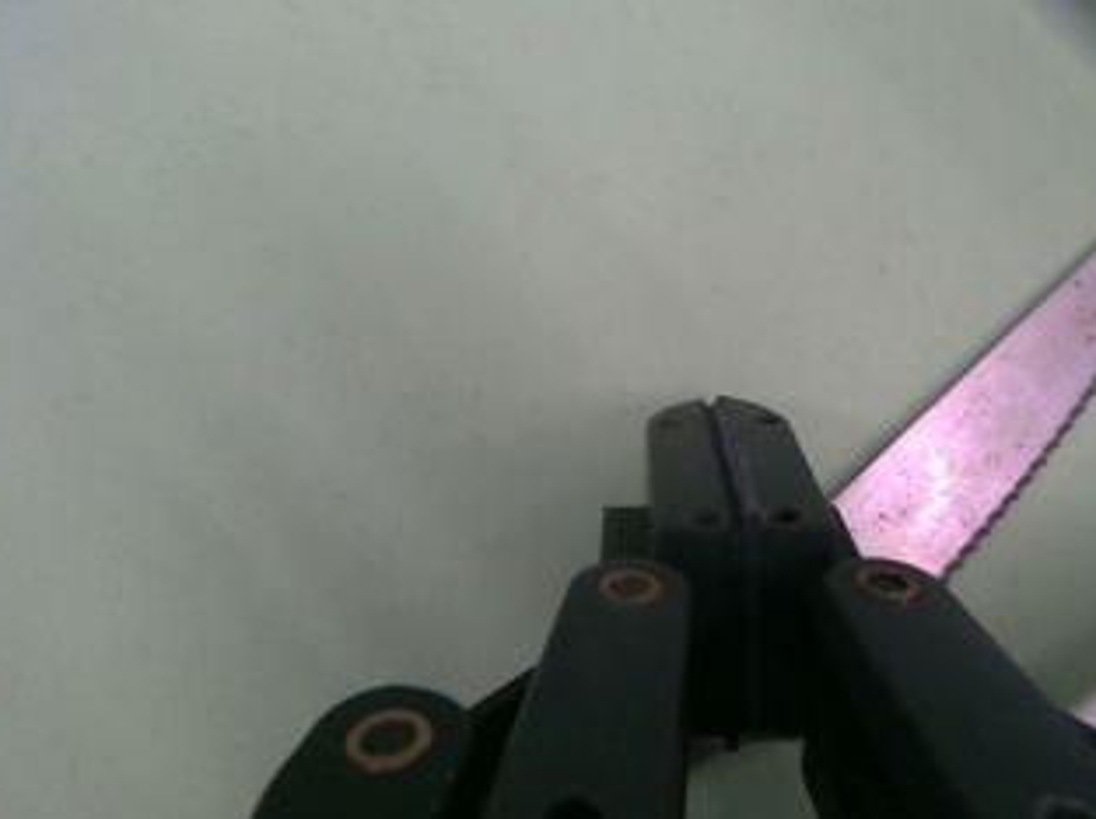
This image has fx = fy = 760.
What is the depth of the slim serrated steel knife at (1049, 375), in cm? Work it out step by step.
Actual span ≈ 1.4 cm
Opposite edges: (1010, 335), (1080, 408)
Apparent span = √((1080 − 1010)² + (408 − 335)²) = 101 px
Distance = focal length × actual span ÷ apparent span = 760 × 1.4 ÷ 101 = 10.5 cm
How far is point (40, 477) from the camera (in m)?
0.12
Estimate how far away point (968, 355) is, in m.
0.11
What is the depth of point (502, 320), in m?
0.12
